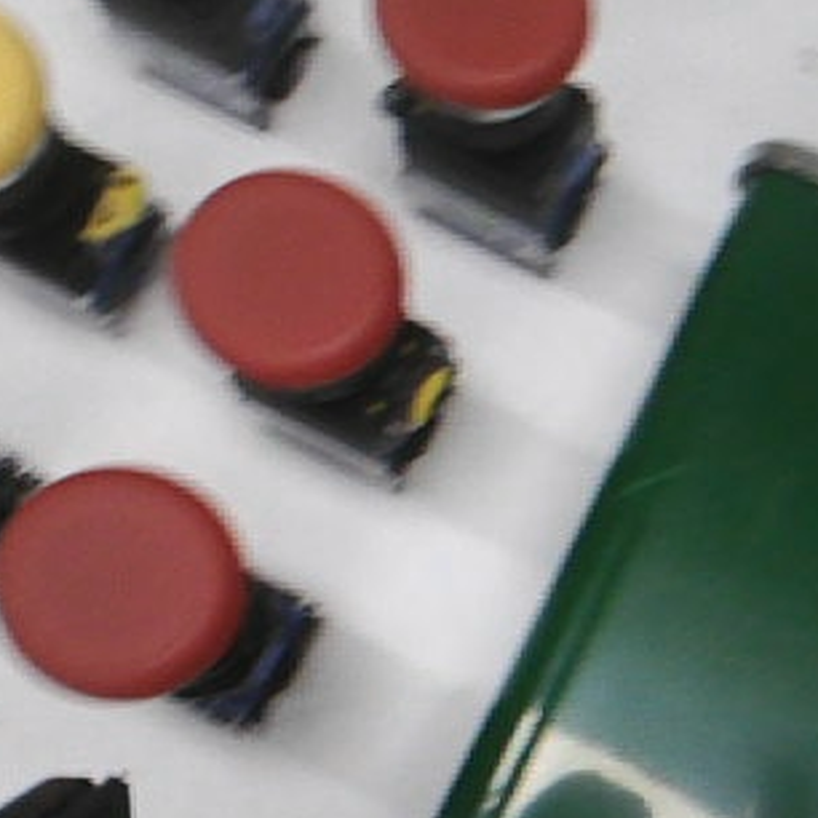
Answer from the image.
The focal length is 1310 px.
If you read the photo like a line of Hebrew text, does the red button seen at <118, 581> come before or after the middle?
After
Of the two upright gridlines in a rule-of-thirds overlay, which one, right or left, is closer to the red button seen at <118, 581>?
Left
